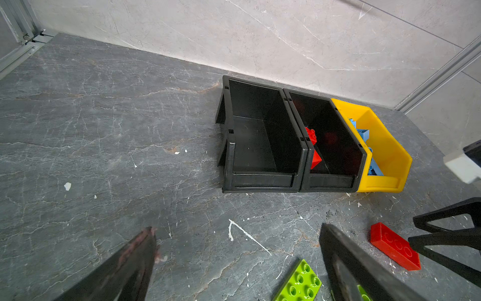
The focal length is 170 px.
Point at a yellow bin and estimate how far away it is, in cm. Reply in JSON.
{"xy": [393, 159], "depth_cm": 34.3}
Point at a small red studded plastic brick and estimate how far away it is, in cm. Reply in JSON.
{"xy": [388, 241], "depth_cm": 26.4}
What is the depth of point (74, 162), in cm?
22.0
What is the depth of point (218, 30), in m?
0.42
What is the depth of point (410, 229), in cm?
32.3
